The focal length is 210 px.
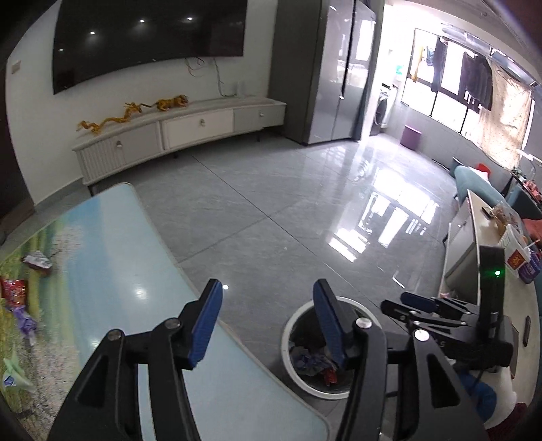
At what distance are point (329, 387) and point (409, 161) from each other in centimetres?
277.9

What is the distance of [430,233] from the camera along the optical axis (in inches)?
44.80

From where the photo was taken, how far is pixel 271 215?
1.086 m

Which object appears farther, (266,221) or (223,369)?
(266,221)

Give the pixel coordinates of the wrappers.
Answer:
(15, 291)

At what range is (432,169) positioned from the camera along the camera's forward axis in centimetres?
221.3

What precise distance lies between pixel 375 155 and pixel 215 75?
6.065 ft

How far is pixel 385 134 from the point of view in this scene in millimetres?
3105

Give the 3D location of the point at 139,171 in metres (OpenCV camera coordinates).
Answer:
(-0.971, -0.429, 1.317)

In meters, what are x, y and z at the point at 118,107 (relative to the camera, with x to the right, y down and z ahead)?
(-1.092, -0.886, 1.026)

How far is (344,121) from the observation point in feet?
6.486

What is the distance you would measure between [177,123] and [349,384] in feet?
5.366

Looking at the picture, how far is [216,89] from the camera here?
4.919ft

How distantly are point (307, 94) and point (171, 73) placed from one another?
1.162 m

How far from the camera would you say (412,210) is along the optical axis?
131.8 cm

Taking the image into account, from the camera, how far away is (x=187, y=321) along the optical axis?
7.9 centimetres

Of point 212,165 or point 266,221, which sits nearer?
point 266,221

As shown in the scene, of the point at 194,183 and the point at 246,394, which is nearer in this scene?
the point at 246,394
